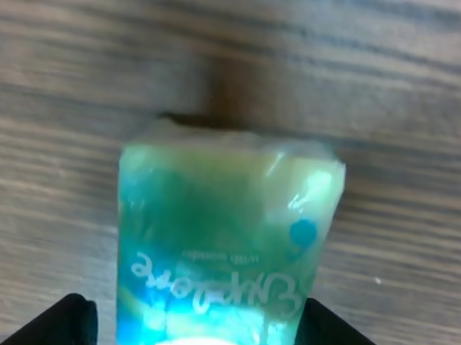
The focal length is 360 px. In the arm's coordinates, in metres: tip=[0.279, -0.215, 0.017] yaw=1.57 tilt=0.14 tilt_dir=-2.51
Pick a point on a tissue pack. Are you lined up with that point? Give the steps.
Tissue pack: at (223, 254)
Where the gripper would land: (187, 315)
Error right in the picture ≈ 0.009 m
Error up in the picture ≈ 0.024 m
Picture right, in the arm's axes = (cos(yaw), sin(yaw)) = (cos(1.57), sin(1.57)) = (0.001, 1.000)
Picture up, in the arm's axes = (-sin(yaw), cos(yaw)) = (-1.000, 0.001)
Move = error right * picture right + error up * picture up = 0.009 * (0.001, 1.000) + 0.024 * (-1.000, 0.001) = (-0.024, 0.009) m
New position = tip + move = (0.279, -0.215) + (-0.024, 0.009) = (0.255, -0.206) m
Distance to move = sqrt((-0.024)^2 + 0.009^2) = 0.026 m
Lined up (within 0.02 m)? 0.026 >= 0.02, so no
